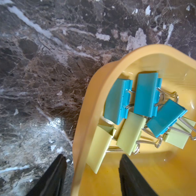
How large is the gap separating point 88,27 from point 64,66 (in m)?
0.048

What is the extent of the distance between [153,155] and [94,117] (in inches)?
7.69

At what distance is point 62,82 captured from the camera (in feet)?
0.405

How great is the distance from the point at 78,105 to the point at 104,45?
0.245ft

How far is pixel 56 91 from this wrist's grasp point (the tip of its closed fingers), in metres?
0.077

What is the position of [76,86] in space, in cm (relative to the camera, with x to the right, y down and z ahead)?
(-2.6, -1.3, 13.0)

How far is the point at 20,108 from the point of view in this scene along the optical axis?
4.49 inches

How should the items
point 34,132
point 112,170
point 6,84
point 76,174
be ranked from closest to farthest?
point 76,174 → point 6,84 → point 34,132 → point 112,170

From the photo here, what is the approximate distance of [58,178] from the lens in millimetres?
75

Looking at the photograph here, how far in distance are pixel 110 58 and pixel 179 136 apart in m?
0.166

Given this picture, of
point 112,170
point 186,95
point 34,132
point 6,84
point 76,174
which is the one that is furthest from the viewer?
point 186,95

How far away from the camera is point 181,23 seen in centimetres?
16.5

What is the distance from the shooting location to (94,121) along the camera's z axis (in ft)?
0.245

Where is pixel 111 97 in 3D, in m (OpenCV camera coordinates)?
(0.016, -0.001, 0.138)

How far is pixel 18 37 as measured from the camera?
9.9cm

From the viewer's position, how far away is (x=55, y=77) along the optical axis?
0.392 feet

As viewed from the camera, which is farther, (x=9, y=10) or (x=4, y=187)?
(x=4, y=187)

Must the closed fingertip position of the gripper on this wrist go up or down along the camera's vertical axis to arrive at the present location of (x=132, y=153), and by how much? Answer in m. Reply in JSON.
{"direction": "down", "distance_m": 0.038}

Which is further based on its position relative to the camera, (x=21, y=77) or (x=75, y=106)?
(x=75, y=106)

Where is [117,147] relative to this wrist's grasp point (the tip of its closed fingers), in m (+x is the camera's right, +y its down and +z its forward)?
(0.034, 0.022, 0.078)

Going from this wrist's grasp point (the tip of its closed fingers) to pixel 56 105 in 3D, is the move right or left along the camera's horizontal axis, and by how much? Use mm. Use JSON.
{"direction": "left", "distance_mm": 45}

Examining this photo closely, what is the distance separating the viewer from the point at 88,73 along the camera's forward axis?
0.433ft

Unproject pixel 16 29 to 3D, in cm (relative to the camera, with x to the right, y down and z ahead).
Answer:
(-7.4, -5.9, 9.7)

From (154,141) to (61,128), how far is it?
0.166m

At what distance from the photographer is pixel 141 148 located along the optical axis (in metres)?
0.196

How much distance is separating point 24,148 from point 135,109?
14.4 centimetres
